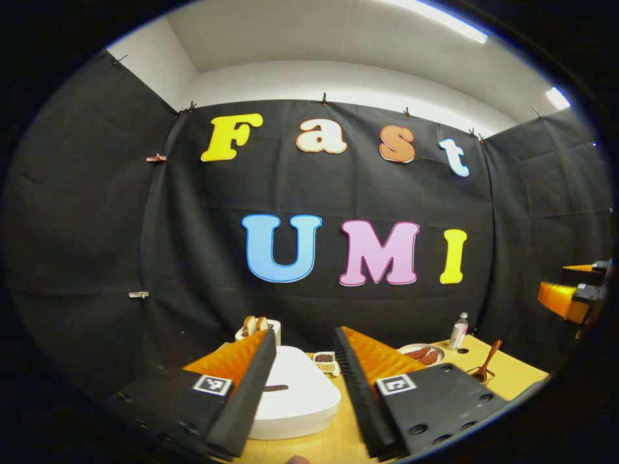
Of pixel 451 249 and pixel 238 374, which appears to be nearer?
pixel 238 374

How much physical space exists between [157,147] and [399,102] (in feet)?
4.543

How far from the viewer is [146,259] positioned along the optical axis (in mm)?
730

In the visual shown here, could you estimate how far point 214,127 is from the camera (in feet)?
2.854

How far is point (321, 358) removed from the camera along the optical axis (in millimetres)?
650

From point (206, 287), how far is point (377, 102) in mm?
1404

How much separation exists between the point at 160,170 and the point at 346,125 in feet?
3.209

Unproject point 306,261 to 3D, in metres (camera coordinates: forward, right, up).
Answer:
(0.824, -0.011, -0.138)

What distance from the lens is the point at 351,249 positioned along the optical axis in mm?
834

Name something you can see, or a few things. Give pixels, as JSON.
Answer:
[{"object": "toaster", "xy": [275, 327]}, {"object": "wooden table", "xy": [333, 444]}, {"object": "dark slot-shaped button", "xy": [275, 388]}]

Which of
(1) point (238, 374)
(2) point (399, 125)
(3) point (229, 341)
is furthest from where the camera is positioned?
(2) point (399, 125)

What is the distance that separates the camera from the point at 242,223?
2.755ft

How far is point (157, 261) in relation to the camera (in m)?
0.768

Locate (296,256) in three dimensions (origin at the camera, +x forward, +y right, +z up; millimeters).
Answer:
(827, -53, -114)

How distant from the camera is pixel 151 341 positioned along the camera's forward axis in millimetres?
646

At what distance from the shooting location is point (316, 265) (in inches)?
32.60

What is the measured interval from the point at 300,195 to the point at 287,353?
26.50 inches
